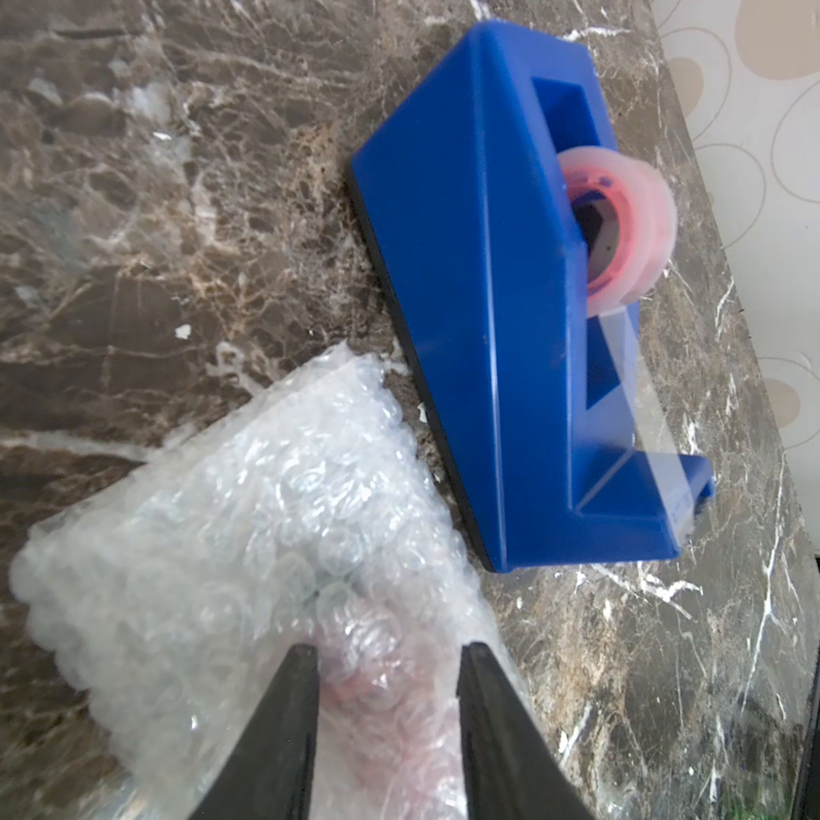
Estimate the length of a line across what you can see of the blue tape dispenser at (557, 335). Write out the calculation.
True size ≈ 14.3 cm
Opposite edges: (460, 40), (632, 561)
Size in pixels = √((632 - 460)² + (561 - 40)²) = 549 px
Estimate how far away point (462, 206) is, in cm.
13.3
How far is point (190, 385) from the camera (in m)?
0.121
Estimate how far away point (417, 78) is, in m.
0.199
